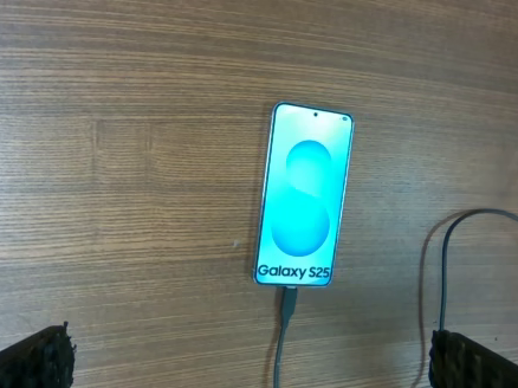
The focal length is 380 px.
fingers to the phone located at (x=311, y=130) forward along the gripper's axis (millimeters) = 235
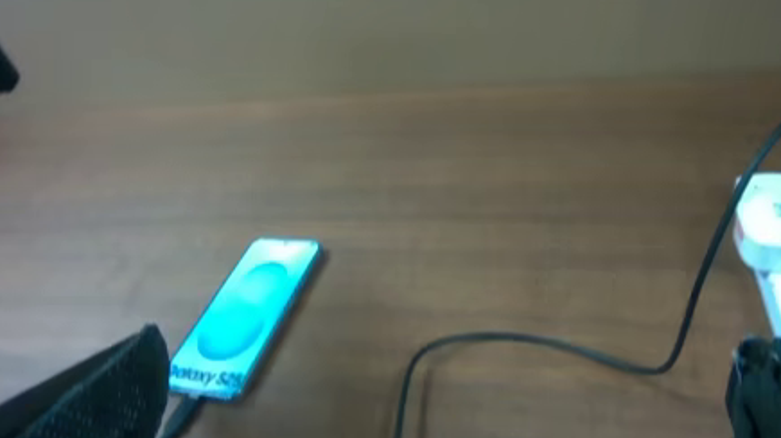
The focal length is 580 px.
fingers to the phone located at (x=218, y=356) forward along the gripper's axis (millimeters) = 240
